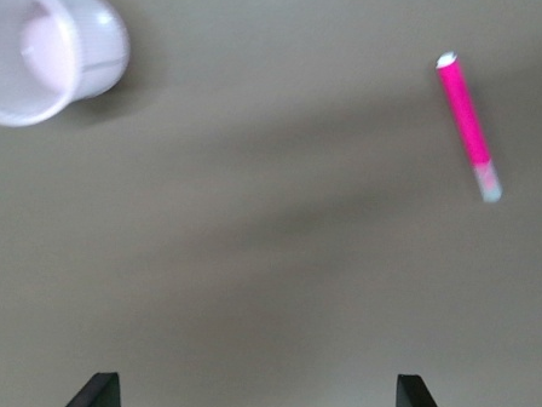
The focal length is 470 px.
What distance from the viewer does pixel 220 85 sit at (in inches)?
15.23

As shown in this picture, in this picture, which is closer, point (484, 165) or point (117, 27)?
point (117, 27)

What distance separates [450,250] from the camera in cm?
43.0

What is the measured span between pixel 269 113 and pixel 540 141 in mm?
233

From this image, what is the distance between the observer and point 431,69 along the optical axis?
1.230 ft

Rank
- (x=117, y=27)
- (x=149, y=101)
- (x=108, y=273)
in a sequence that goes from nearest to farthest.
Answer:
(x=117, y=27)
(x=149, y=101)
(x=108, y=273)

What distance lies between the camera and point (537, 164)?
39.8 centimetres

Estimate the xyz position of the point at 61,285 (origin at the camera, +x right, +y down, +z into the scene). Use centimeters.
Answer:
(-20.3, 7.9, 45.9)

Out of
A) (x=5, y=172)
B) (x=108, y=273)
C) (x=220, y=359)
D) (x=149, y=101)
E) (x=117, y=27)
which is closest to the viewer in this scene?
(x=117, y=27)

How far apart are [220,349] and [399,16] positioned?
1.151ft

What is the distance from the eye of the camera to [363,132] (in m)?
0.395

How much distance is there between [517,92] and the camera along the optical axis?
37.8cm

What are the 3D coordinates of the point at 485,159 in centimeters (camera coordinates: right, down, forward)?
(18.4, -3.8, 39.3)

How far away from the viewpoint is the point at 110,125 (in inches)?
15.84

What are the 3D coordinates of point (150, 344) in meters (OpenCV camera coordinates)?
(-0.122, 0.143, 0.479)

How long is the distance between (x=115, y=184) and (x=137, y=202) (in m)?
0.024

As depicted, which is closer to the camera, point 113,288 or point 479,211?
point 479,211

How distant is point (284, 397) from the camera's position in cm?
49.7

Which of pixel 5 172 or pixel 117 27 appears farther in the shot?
pixel 5 172

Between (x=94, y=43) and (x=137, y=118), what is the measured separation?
0.092 m

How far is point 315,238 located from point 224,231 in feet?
0.274

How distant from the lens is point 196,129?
0.400 meters

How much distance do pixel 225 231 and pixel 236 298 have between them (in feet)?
0.232
